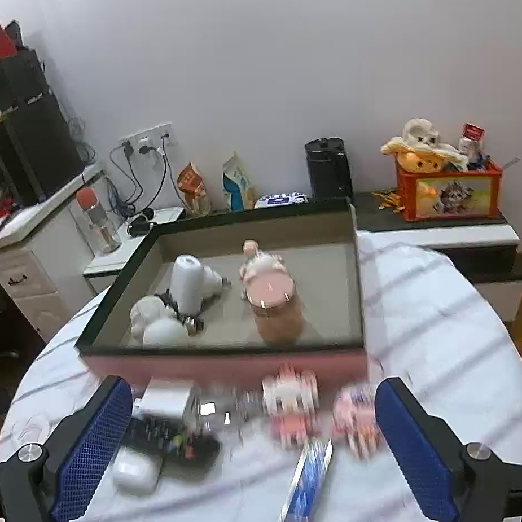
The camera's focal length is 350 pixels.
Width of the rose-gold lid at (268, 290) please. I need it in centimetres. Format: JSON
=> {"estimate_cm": 4.4}
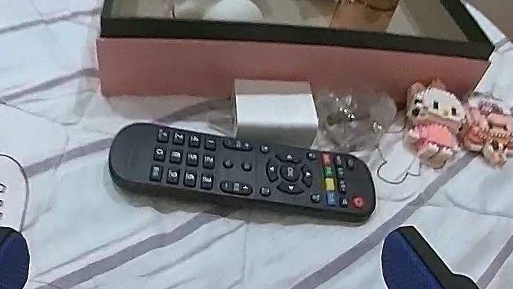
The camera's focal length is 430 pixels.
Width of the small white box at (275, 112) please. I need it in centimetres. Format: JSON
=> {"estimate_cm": 4.8}
